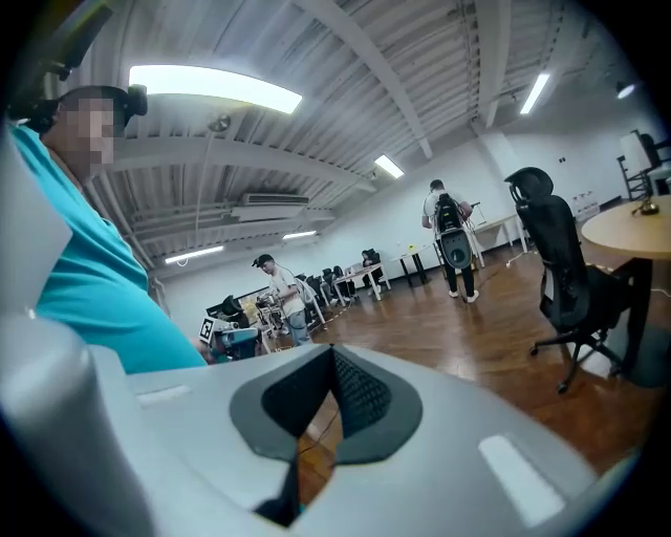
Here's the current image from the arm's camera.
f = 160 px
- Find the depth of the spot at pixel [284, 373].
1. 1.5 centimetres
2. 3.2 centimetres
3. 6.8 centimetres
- 3
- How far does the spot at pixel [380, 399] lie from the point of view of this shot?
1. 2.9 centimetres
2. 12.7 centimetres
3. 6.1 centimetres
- 3
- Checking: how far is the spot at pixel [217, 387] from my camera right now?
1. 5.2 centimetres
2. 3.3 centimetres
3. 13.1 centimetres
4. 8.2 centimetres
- 1
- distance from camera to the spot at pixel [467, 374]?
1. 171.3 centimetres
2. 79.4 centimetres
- 2
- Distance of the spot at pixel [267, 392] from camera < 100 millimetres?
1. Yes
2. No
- 1
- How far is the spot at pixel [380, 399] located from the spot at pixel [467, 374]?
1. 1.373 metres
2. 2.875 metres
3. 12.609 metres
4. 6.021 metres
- 1
